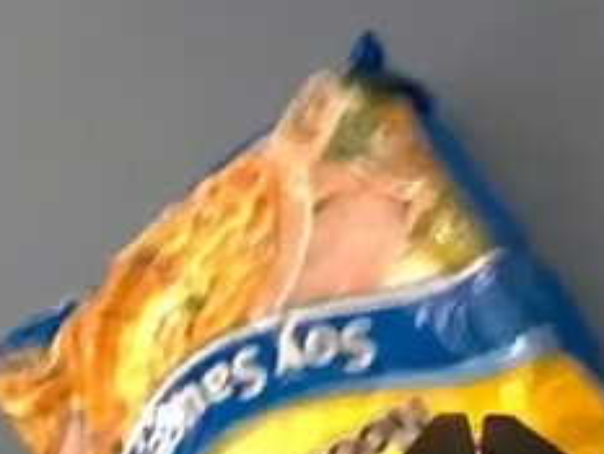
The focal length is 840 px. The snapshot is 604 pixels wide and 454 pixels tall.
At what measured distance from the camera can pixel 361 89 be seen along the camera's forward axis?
0.171 metres

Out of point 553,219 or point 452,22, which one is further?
point 452,22

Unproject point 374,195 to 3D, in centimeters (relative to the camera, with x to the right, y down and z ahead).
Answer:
(1.4, -0.6, 16.2)

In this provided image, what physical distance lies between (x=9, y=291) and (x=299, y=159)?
111 millimetres

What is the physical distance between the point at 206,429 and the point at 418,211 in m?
0.061

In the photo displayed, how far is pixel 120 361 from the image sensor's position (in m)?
0.185

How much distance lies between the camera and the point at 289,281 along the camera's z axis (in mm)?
167

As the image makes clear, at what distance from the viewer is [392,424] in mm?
152

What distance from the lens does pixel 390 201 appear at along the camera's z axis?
0.525 feet

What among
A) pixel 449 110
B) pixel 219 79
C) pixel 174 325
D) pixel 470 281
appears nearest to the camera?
pixel 470 281

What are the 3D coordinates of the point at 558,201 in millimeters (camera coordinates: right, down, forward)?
(58, -6, 185)

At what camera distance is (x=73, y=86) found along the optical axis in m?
0.247

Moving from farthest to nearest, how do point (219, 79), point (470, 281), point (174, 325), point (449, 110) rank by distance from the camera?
point (219, 79) → point (449, 110) → point (174, 325) → point (470, 281)

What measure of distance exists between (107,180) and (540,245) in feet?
0.387

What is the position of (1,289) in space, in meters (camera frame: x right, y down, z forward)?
(-0.083, 0.018, 0.243)

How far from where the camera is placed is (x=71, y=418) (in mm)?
190

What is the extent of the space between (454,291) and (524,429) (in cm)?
5.7

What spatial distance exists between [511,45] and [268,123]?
0.064 metres

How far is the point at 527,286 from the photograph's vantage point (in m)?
0.150

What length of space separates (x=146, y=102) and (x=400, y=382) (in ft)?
0.391

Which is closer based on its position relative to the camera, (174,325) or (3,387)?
(174,325)

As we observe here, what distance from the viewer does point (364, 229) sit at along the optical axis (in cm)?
16.1
